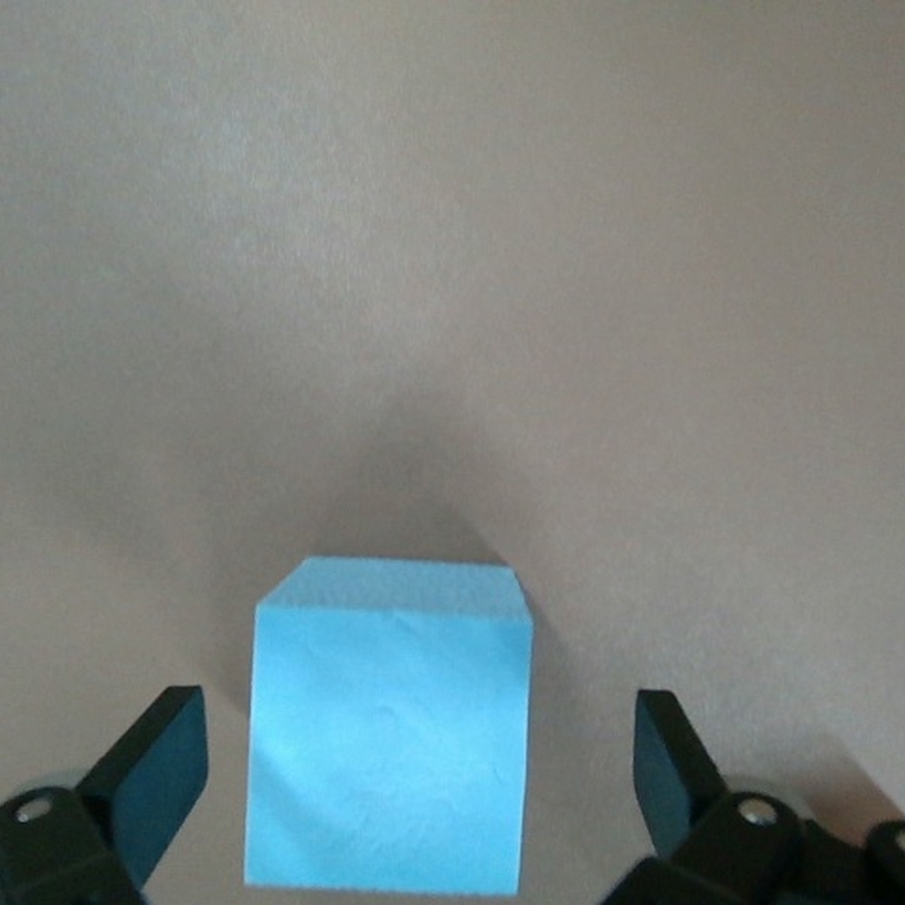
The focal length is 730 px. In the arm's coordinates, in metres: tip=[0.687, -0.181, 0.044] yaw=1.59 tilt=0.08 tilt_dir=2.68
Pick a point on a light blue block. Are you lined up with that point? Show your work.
Light blue block: pixel (391, 679)
Spot straight below the gripper: (420, 736)
Offset right in the image ≈ -0.006 m
Offset up in the image ≈ 0.016 m
Image right, in the arm's axes = (cos(yaw), sin(yaw)) = (cos(1.59), sin(1.59)) = (-0.019, 1.000)
Image up, in the arm's axes = (-sin(yaw), cos(yaw)) = (-1.000, -0.019)
Move = offset right × image right + offset up × image up = -0.006 × (-0.019, 1.000) + 0.016 × (-1.000, -0.019) = (-0.016, -0.006) m
New position = tip + move = (0.687, -0.181) + (-0.016, -0.006) = (0.671, -0.187) m
Length of the move = √((-0.016)² + (-0.006)²) = 0.017 m
Lined up (within 0.02 m)? 0.017 < 0.02, so yes
